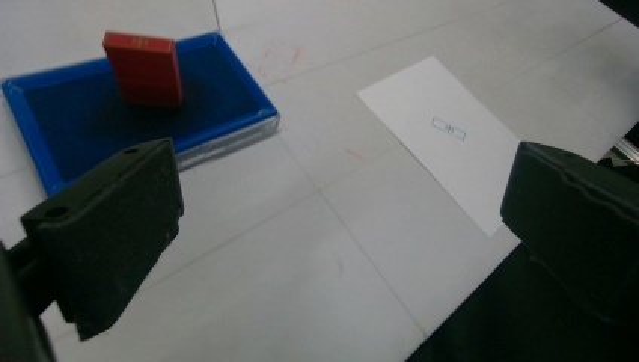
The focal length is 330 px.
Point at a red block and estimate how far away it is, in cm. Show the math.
Position in the image: (140, 55)
Edge pixels: (113, 69), (178, 69)
Apparent size = 178 − 113 = 65 px
Actual size ≈ 3.4 cm
Distance = focal length × actual size / apparent size = 330 × 3.4 / 65 = 17.3 cm
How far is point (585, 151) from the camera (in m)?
0.300
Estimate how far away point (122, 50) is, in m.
0.163
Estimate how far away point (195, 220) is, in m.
0.184
